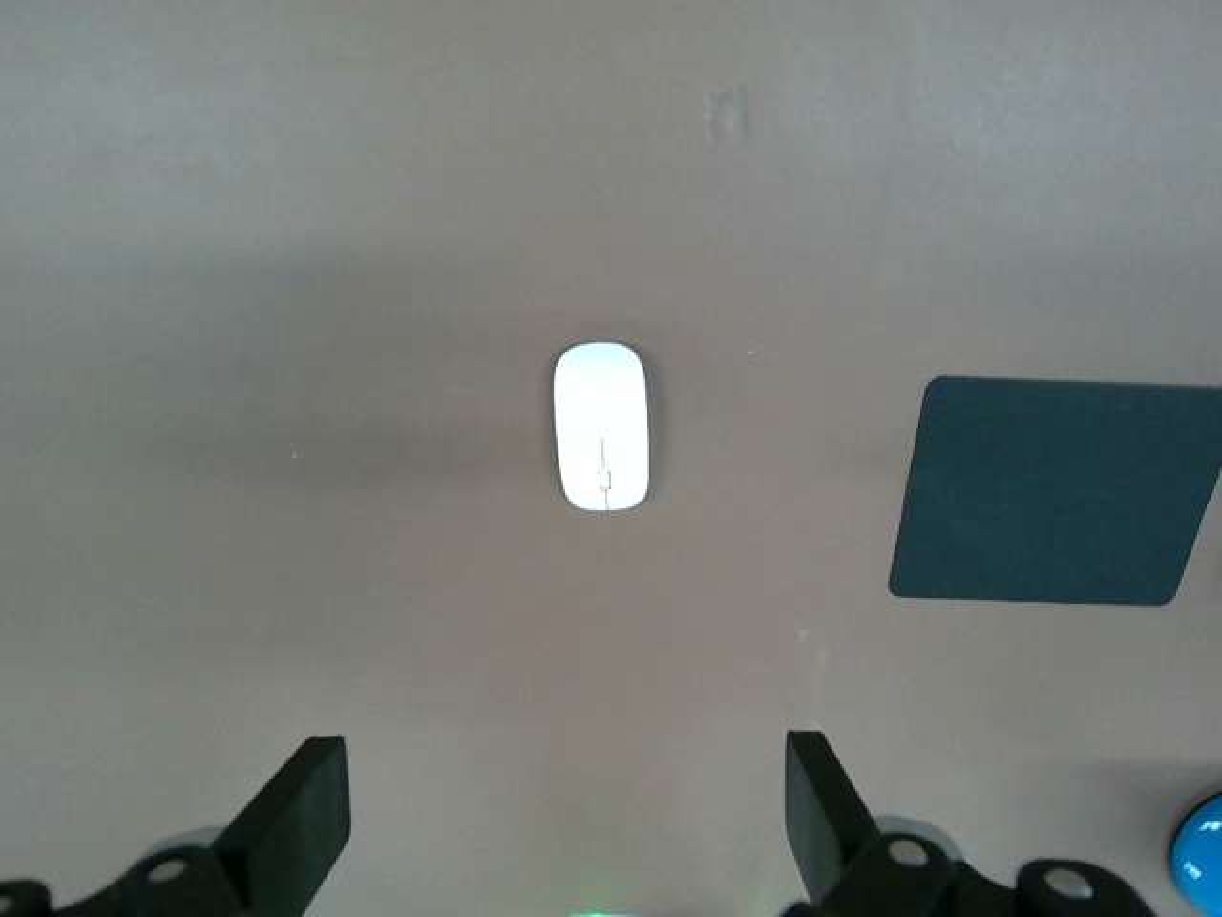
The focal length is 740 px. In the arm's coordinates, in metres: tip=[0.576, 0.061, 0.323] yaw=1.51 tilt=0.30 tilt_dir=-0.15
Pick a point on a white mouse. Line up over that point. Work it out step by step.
White mouse: at (600, 373)
Spot straight below the gripper: (612, 376)
Error right in the image ≈ -0.007 m
Error up in the image ≈ 0.002 m
Image right, in the arm's axes = (cos(yaw), sin(yaw)) = (cos(1.51), sin(1.51)) = (0.061, 0.998)
Image up, in the arm's axes = (-sin(yaw), cos(yaw)) = (-0.998, 0.061)
Move = error right · image right + error up · image up = -0.007 · (0.061, 0.998) + 0.002 · (-0.998, 0.061) = (-0.002, -0.007) m
New position = tip + move = (0.576, 0.061) + (-0.002, -0.007) = (0.574, 0.054) m
Length of the move = √((-0.002)² + (-0.007)²) = 0.007 m
Lined up to begin with (within 0.02 m)? 0.007 < 0.02, so yes
